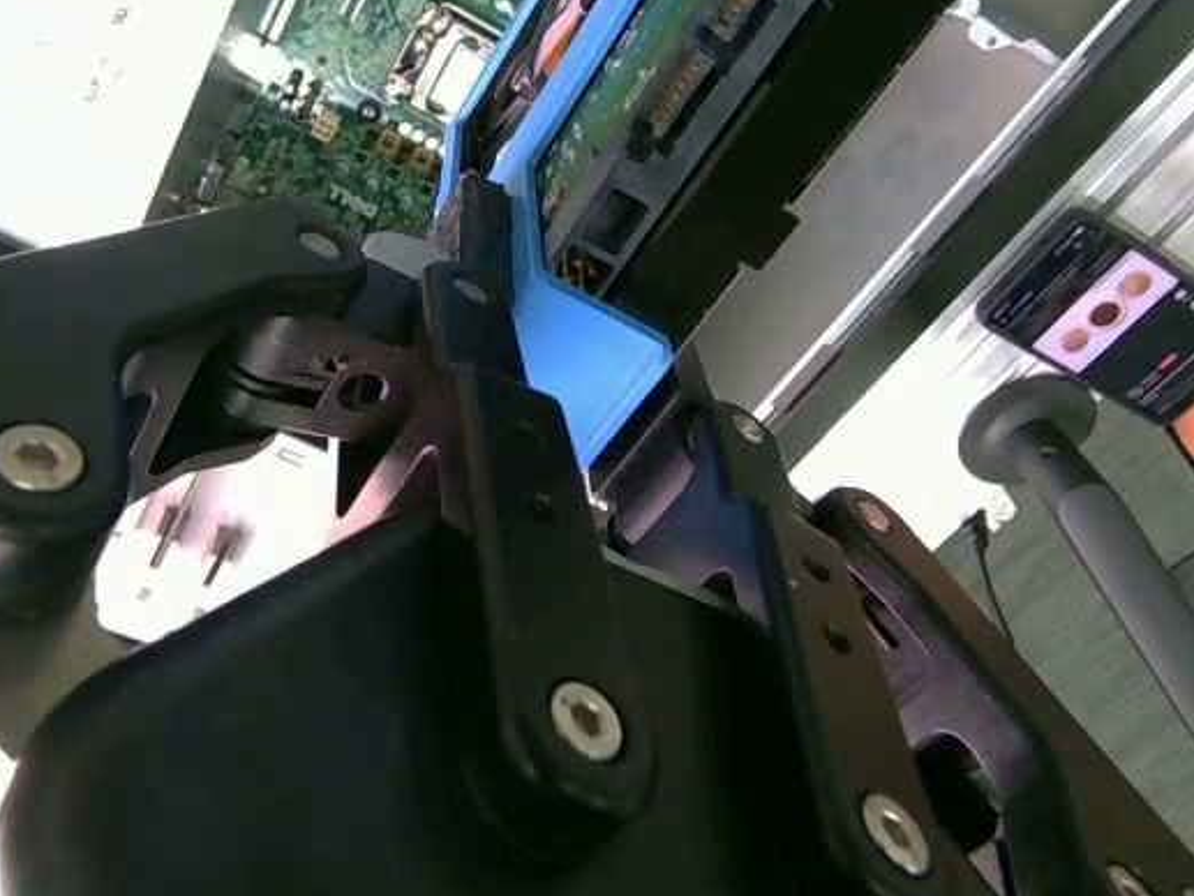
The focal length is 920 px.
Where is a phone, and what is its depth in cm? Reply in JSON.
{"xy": [1093, 303], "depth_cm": 50.1}
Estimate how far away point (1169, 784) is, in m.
2.17
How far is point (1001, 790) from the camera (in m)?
0.09
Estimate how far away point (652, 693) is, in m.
0.08
